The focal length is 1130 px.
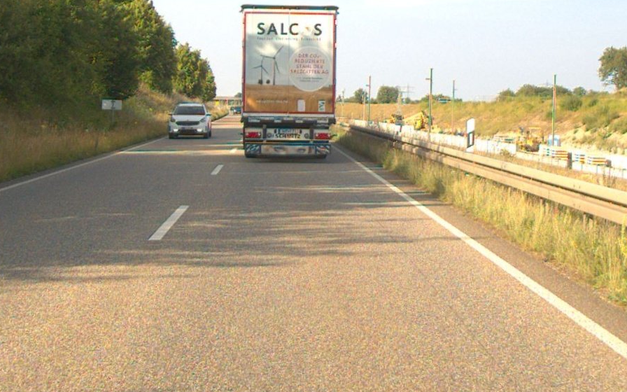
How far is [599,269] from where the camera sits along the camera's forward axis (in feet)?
33.1

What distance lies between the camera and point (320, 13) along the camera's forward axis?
97.0 feet

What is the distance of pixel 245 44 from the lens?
2937 cm

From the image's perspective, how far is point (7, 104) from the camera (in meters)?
41.2

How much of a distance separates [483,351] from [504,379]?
32.4 inches

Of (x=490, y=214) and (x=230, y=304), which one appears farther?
(x=490, y=214)

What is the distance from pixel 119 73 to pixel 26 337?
61461 mm

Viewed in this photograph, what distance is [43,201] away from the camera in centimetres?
1843

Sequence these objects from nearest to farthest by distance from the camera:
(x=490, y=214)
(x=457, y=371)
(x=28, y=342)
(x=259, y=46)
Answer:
(x=457, y=371), (x=28, y=342), (x=490, y=214), (x=259, y=46)

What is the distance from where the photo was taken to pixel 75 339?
7591 mm

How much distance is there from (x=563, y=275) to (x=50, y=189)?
12.8m

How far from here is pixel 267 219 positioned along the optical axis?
51.1 feet

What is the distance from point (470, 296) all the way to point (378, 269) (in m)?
1.67

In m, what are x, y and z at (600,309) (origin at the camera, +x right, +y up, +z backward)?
(2.23, -0.83, -8.89)

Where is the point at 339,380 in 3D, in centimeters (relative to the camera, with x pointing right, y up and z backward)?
(15, -98, -646)

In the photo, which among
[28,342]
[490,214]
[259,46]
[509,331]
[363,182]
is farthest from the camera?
[259,46]

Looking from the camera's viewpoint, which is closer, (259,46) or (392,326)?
(392,326)

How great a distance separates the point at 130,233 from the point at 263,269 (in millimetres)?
3488

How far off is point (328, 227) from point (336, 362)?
306 inches

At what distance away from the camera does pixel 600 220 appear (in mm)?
12348

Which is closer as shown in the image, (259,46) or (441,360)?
(441,360)

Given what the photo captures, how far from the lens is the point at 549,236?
11.8m

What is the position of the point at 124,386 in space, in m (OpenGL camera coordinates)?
(-1.05, -1.00, -6.36)
